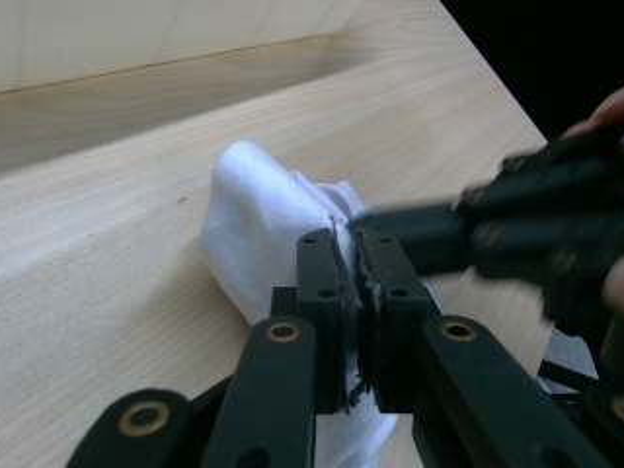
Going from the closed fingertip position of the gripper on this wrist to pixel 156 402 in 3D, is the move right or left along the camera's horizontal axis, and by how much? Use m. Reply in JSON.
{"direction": "left", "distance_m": 0.030}

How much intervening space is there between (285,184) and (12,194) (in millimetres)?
95

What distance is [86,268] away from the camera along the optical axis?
0.140m

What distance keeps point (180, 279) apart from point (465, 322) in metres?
0.113

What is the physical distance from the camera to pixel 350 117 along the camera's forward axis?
26.4cm

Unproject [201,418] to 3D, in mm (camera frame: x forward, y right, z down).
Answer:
(60, -16, 26)

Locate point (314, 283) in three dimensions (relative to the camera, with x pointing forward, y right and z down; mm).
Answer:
(81, 1, 10)

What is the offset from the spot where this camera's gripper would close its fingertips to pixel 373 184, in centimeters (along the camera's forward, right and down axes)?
(13.5, 2.7, -3.7)

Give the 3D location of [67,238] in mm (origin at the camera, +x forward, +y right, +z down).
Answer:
(140, -82, 2)

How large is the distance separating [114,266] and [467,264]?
0.399ft

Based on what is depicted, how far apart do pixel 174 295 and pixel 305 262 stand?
0.267 ft

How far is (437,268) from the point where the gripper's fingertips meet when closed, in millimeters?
47

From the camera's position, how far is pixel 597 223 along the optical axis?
0.418 feet

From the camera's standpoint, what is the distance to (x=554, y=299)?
13.0 cm

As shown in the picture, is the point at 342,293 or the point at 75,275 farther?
the point at 75,275

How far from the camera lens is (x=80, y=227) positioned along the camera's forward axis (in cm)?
14.4

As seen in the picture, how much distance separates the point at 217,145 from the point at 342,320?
0.139 meters

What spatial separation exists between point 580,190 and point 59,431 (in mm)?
180

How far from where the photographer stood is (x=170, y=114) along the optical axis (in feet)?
0.614

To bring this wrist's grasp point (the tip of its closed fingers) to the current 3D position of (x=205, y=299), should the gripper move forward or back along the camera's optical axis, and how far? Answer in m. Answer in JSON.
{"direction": "forward", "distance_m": 0.046}

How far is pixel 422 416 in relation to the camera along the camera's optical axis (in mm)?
73

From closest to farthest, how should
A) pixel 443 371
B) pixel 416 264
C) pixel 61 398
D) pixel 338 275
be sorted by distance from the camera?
pixel 443 371
pixel 338 275
pixel 61 398
pixel 416 264

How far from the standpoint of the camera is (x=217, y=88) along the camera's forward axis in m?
0.210

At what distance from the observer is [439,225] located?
14.6 centimetres

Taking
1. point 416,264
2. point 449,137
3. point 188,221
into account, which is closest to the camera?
point 416,264

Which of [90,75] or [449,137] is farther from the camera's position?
[449,137]

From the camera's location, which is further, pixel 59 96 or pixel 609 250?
pixel 59 96
